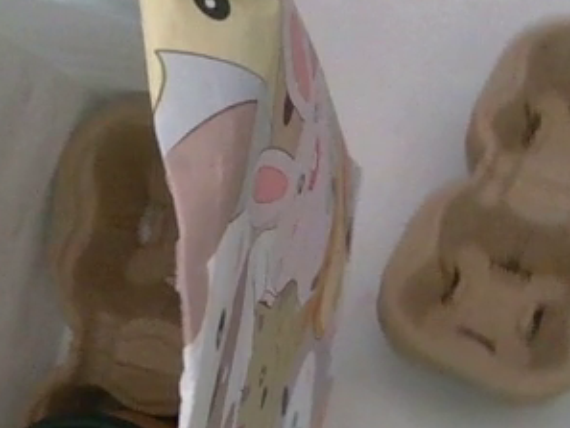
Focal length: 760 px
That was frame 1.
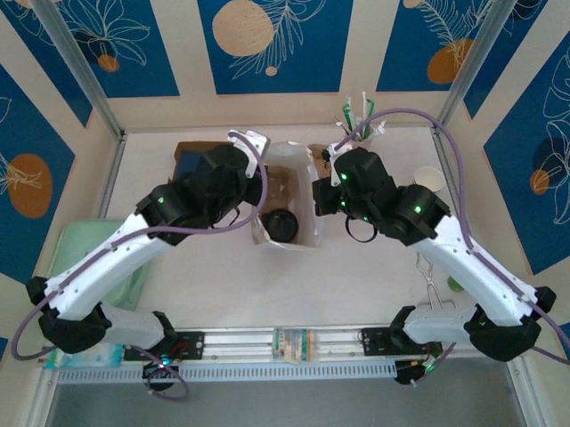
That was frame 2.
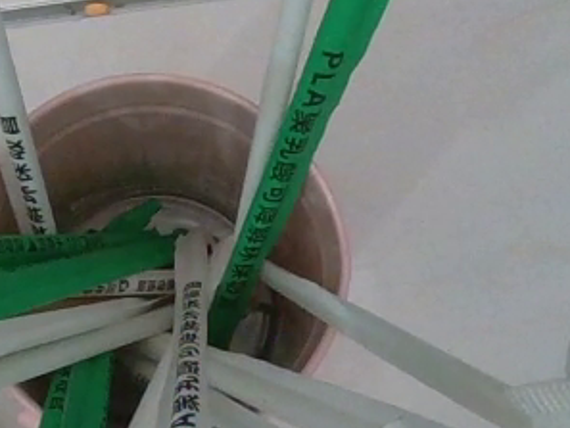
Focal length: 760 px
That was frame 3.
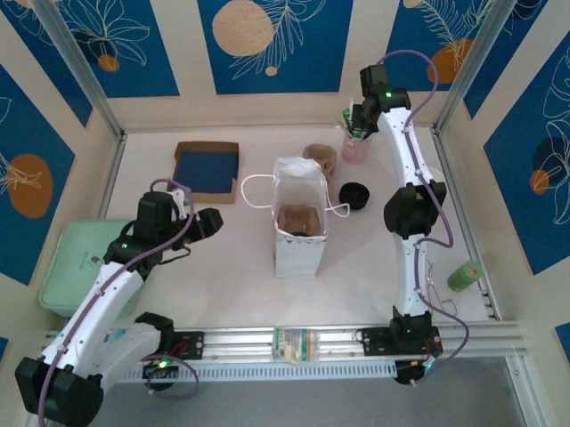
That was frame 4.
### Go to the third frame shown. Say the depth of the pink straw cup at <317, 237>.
7.8 inches

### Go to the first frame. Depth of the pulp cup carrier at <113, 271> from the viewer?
10.9 inches

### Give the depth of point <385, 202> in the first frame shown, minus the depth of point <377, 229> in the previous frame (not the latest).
7.4 inches

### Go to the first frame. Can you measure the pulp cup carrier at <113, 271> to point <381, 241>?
9.6 inches

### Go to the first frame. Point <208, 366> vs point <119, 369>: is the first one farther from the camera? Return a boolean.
false

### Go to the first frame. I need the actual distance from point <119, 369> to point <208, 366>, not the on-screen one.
8.1 inches

